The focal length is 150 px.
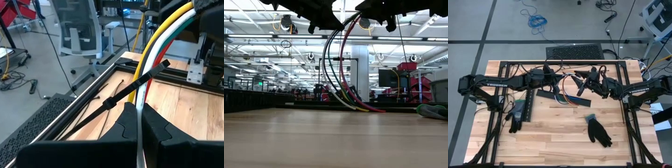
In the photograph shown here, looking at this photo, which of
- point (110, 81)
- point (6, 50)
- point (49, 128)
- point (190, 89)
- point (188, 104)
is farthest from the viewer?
point (6, 50)

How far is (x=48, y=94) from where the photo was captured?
6.309ft

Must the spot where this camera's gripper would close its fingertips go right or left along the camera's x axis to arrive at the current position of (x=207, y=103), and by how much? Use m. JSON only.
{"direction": "right", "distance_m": 0.280}

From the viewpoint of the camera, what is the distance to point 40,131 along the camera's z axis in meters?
0.759

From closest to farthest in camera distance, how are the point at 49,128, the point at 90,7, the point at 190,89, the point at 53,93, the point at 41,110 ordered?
the point at 49,128, the point at 190,89, the point at 41,110, the point at 90,7, the point at 53,93

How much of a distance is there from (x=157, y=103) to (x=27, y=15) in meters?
4.205

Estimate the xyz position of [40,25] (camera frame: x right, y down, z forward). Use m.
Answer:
(-1.761, -1.440, 3.908)

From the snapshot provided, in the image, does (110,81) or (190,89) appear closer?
(190,89)

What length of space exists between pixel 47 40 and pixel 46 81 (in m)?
1.641

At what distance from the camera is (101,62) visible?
2.368 metres

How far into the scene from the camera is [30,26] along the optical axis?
12.798 feet

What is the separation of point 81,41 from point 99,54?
22.3cm

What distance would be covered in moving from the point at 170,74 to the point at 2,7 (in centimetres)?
403.8

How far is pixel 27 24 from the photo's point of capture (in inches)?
149.68

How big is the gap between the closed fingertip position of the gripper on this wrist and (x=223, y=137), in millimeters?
378

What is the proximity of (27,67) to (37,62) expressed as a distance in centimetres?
17.9

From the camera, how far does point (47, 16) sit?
3.848 meters

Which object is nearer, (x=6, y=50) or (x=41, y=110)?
(x=41, y=110)

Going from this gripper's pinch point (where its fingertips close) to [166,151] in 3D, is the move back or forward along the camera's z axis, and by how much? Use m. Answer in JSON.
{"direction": "back", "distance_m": 0.054}

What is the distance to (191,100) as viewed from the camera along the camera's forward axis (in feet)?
1.532

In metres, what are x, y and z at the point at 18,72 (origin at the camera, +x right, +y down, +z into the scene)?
(-1.394, -0.171, 2.388)

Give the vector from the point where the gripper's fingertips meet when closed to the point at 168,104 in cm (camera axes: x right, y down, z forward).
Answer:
(15.8, 4.4, 35.6)

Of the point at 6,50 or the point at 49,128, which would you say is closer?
the point at 49,128

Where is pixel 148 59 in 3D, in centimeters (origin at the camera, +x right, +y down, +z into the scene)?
(2.4, -1.6, 9.8)

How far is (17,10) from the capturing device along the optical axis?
11.668 feet

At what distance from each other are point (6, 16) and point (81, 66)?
2.546 m

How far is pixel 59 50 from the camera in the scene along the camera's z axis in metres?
1.713
